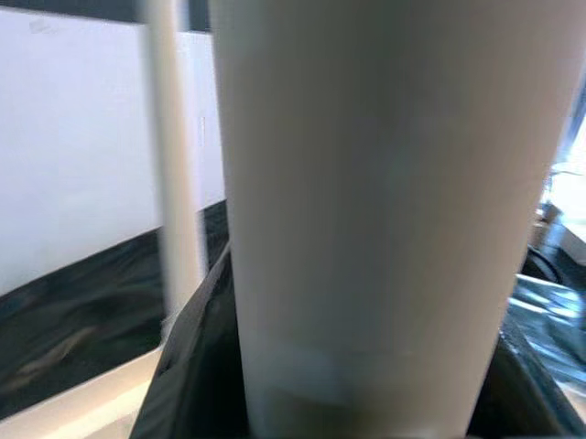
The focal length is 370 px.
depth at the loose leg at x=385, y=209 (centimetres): 5
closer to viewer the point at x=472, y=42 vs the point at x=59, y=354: point at x=472, y=42
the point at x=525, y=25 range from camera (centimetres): 4
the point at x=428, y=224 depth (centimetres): 5
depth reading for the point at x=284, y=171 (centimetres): 5
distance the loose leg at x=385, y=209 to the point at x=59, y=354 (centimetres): 43
